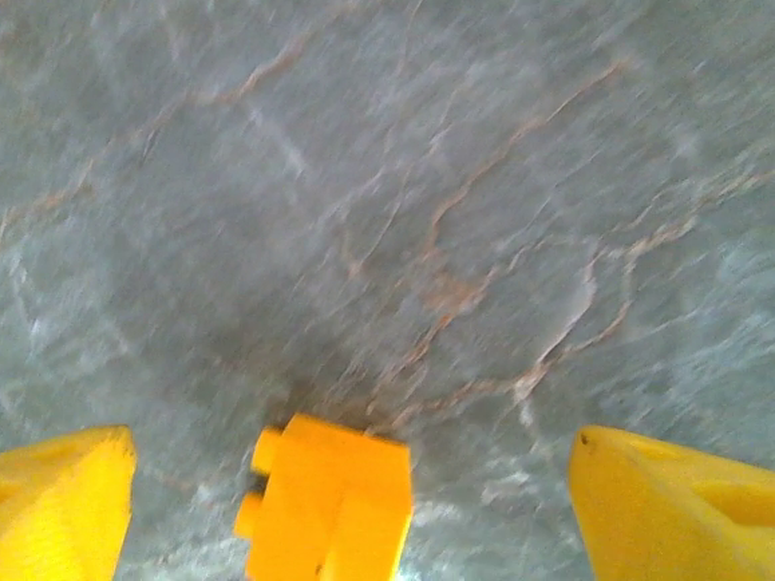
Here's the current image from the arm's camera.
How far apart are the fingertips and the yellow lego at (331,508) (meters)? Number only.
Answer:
0.013
